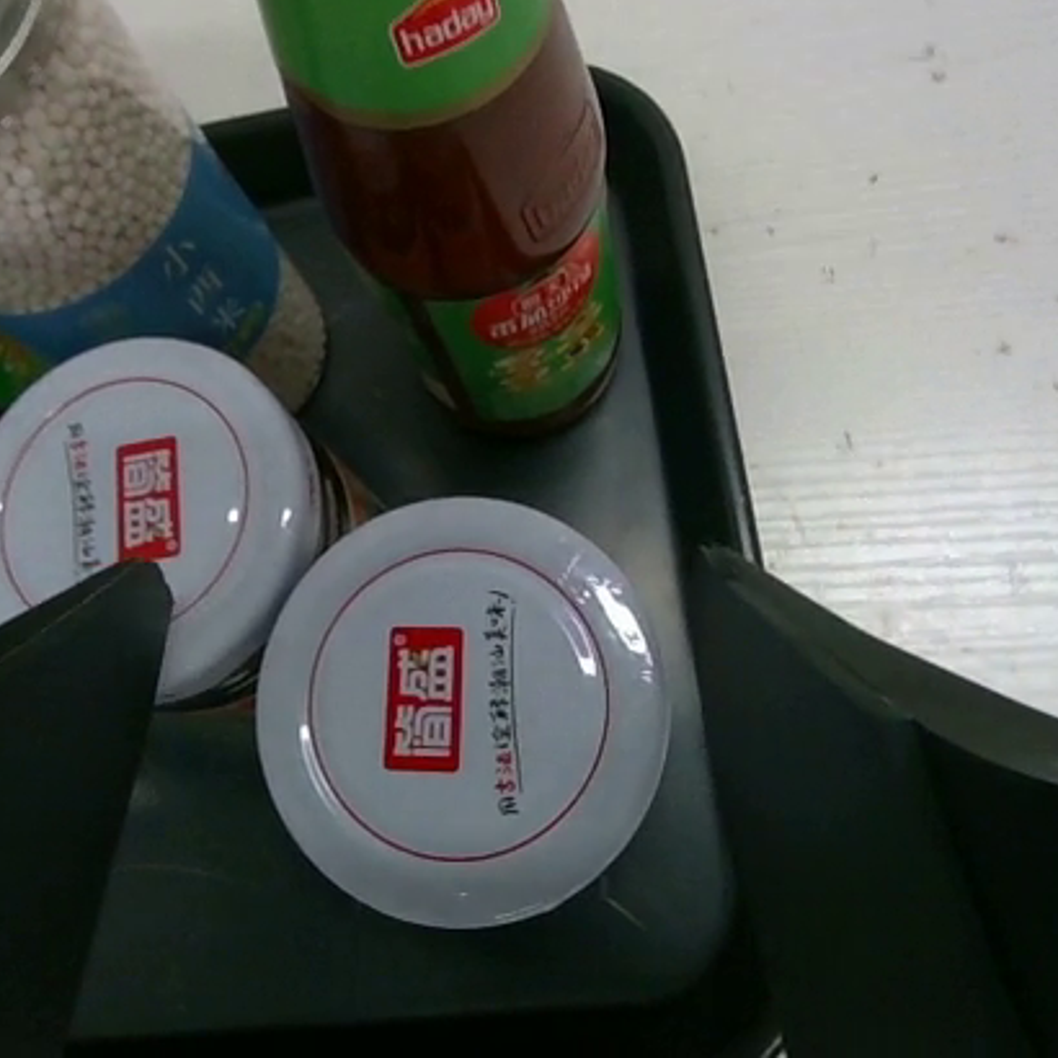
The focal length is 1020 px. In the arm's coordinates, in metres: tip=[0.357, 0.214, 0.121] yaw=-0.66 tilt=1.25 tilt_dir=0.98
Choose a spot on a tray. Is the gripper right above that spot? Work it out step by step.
Tray: pixel (223, 940)
Where the gripper would land: (433, 587)
Offset right in the image ≈ -0.072 m
Offset up in the image ≈ -0.057 m
Image right, in the arm's axes = (cos(yaw), sin(yaw)) = (cos(-0.66), sin(-0.66)) = (0.790, -0.613)
Image up, in the arm's axes = (-sin(yaw), cos(yaw)) = (0.613, 0.790)
Move = offset right × image right + offset up × image up = -0.072 × (0.790, -0.613) + (-0.057) × (0.613, 0.790) = (-0.092, -0.001) m
Goal = tip + move = (0.357, 0.214) + (-0.092, -0.001) = (0.265, 0.213) m
Length of the move = √((-0.092)² + (-0.001)²) = 0.092 m
Lined up (within 0.02 m)? 0.092 ≥ 0.02, so no
